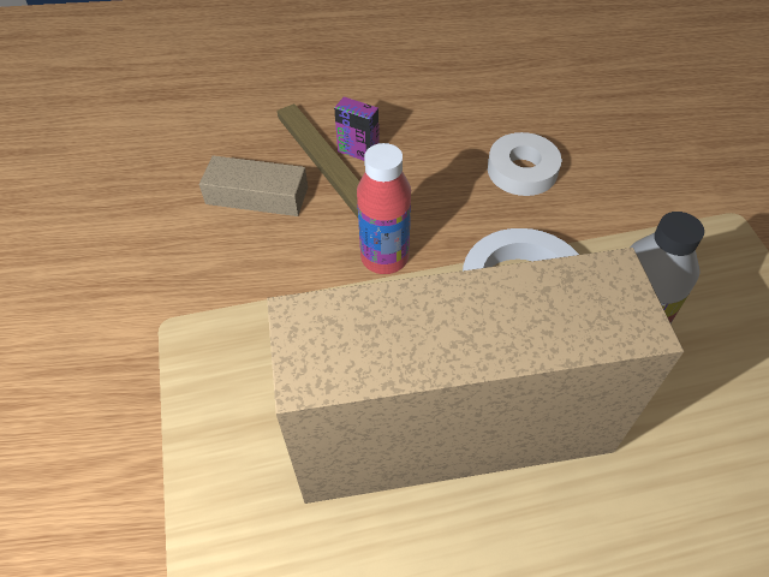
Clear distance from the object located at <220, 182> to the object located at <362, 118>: 0.059m
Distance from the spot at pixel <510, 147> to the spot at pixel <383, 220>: 0.203m
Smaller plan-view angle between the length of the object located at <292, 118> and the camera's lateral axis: 58 degrees
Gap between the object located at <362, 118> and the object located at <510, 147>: 0.114m
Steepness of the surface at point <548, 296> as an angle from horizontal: 0 degrees
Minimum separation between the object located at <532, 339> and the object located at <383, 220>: 0.120m
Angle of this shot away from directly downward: 36 degrees
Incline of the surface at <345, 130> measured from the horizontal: 90 degrees
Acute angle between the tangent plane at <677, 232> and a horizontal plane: 0 degrees
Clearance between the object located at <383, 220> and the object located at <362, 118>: 0.100m
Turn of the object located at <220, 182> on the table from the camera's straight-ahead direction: 79 degrees
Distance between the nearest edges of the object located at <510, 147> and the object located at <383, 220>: 0.121m
